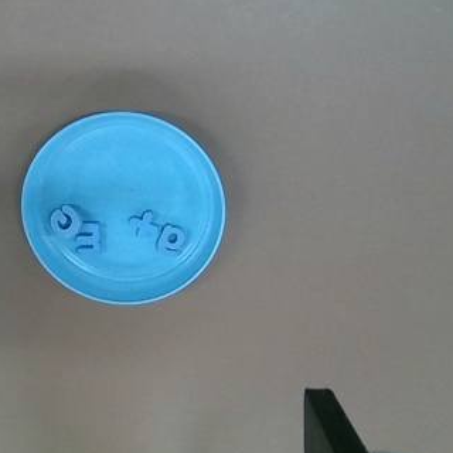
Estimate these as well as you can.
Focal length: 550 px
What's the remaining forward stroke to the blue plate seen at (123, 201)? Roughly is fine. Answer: 39 centimetres.
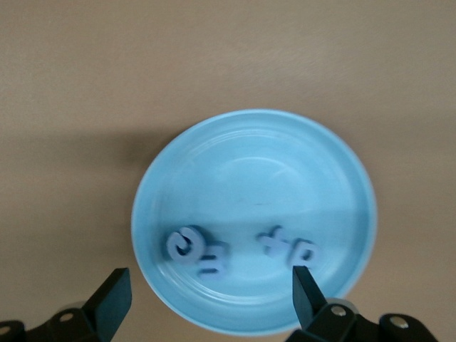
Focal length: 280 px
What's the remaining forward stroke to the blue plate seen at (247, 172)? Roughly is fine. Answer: 8 centimetres.
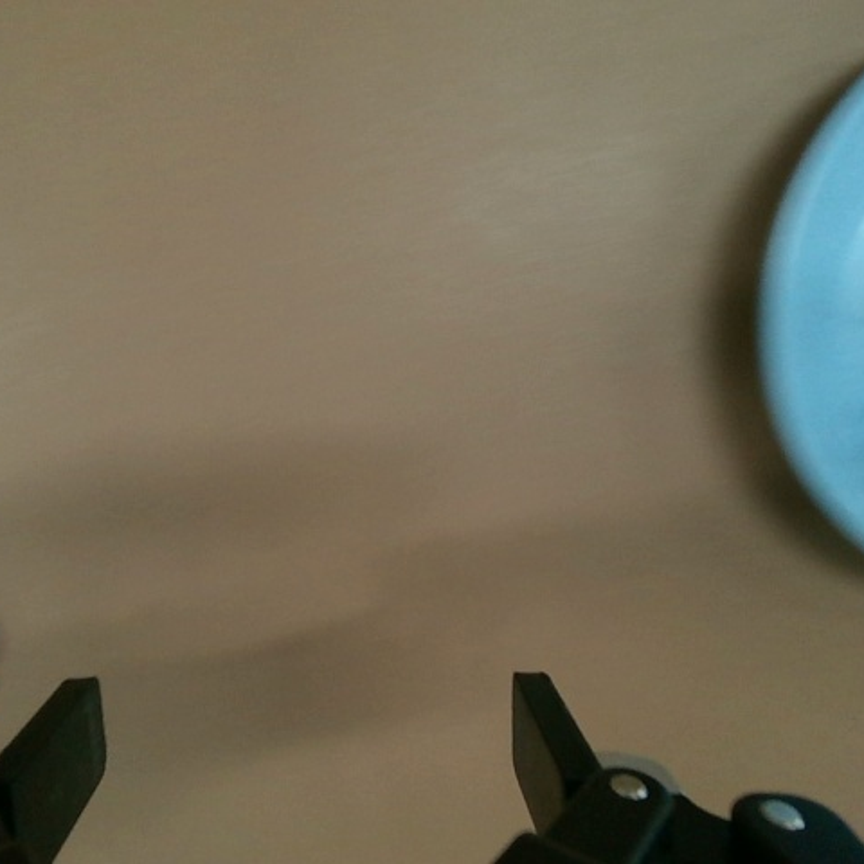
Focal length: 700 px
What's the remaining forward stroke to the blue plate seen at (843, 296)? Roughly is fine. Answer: 8 centimetres.
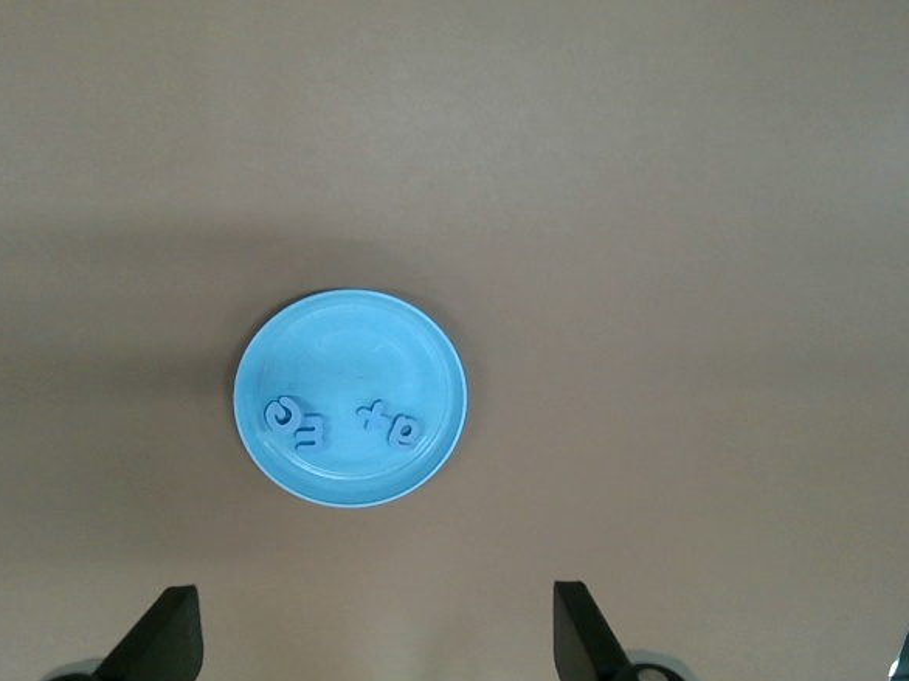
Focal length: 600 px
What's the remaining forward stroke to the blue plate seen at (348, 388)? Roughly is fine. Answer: 37 centimetres.
